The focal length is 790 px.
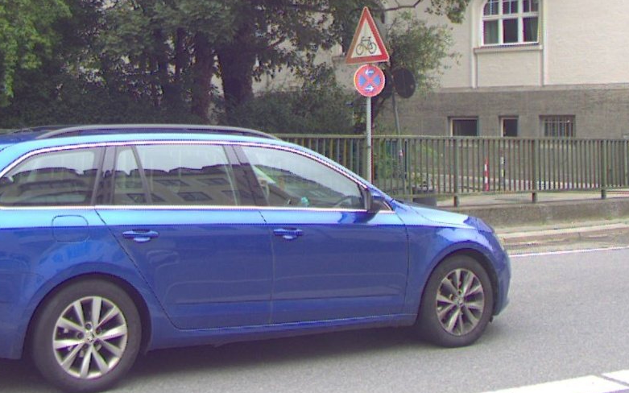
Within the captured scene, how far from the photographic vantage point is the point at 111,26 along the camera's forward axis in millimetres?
13193

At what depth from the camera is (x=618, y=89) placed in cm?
2516

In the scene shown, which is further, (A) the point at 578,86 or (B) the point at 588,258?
(A) the point at 578,86

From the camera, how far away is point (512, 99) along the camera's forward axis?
87.1ft

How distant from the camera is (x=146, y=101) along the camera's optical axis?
625 inches

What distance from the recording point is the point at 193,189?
509 centimetres

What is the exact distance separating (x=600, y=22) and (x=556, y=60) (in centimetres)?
158

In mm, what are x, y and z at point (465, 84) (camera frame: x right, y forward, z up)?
(4770, 27091, 3528)

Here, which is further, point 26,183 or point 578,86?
point 578,86

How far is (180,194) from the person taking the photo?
506cm

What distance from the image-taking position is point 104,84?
49.6 feet

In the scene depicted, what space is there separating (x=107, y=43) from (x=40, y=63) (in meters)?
2.49

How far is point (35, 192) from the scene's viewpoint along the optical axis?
14.1 ft

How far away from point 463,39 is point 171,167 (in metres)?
22.7

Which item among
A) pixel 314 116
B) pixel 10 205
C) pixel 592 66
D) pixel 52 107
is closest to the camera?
pixel 10 205

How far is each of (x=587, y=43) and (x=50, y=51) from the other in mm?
17189

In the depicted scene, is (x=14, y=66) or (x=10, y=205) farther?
(x=14, y=66)

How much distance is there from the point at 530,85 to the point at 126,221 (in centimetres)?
2335

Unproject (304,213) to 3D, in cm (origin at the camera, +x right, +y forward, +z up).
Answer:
(-9, 523, -10)

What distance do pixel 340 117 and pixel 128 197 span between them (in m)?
15.2

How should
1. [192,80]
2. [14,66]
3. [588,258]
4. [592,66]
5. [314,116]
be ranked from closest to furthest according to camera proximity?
[588,258] < [14,66] < [192,80] < [314,116] < [592,66]

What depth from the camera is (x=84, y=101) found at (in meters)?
14.8

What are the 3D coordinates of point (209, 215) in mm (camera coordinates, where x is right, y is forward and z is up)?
(-630, 4744, -112)
